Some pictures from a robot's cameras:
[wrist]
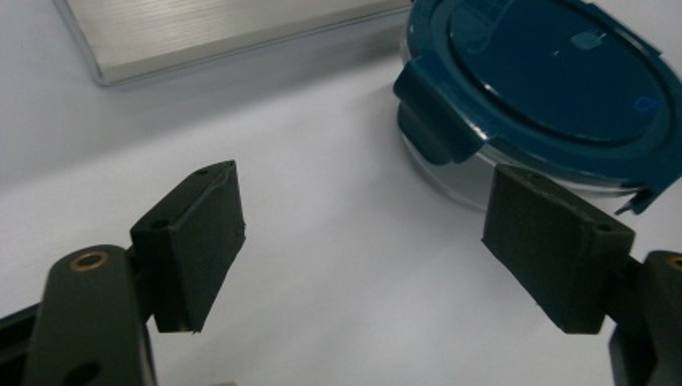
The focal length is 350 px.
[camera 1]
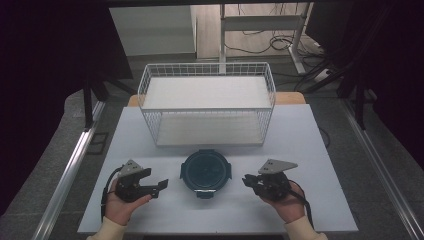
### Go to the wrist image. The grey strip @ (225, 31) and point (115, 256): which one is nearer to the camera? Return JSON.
{"estimate": "point (115, 256)"}

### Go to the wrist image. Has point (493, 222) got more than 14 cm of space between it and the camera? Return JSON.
{"estimate": false}

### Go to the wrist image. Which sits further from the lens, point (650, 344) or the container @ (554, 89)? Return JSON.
{"estimate": "container @ (554, 89)"}

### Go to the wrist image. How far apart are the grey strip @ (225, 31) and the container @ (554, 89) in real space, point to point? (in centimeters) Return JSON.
{"estimate_cm": 19.0}

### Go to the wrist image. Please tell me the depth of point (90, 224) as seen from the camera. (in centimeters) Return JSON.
{"estimate_cm": 15.8}

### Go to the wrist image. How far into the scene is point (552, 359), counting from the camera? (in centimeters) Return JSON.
{"estimate_cm": 16.5}

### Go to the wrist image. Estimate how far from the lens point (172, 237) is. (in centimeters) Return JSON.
{"estimate_cm": 7.0}

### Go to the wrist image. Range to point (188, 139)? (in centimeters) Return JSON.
{"estimate_cm": 19.1}

